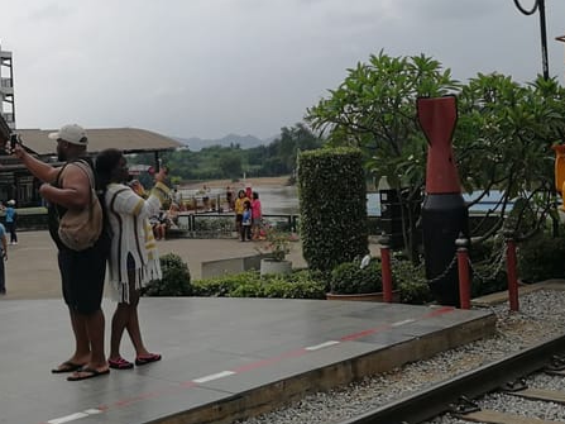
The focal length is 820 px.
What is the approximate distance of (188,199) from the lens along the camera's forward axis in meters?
38.9

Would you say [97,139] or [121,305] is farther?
[97,139]

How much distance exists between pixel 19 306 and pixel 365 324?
5194 mm

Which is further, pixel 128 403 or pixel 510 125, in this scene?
pixel 510 125

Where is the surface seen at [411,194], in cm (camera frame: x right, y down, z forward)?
(193, -27, 1221)

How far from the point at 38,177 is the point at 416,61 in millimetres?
7158

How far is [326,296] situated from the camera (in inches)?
415

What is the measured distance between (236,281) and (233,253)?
1021cm

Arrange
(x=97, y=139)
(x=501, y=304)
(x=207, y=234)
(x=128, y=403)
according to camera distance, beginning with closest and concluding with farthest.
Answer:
(x=128, y=403) < (x=501, y=304) < (x=207, y=234) < (x=97, y=139)

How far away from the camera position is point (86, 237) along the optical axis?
5998mm

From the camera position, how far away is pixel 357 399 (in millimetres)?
6094

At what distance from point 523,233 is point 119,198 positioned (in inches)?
294

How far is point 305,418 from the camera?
5.66 meters

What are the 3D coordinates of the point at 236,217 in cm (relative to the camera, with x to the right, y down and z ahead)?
(-145, 15, 2647)

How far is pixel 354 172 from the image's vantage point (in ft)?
38.7

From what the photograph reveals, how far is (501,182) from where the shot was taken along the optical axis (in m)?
11.8

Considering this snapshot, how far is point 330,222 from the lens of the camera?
11728 millimetres

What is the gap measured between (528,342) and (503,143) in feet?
14.6

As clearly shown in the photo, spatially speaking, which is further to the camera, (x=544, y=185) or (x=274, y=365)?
(x=544, y=185)

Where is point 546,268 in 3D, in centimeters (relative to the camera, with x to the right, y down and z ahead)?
(384, 82, 1189)

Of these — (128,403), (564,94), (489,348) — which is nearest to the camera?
(128,403)

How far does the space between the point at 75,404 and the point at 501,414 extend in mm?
2822

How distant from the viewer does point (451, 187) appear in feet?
30.2
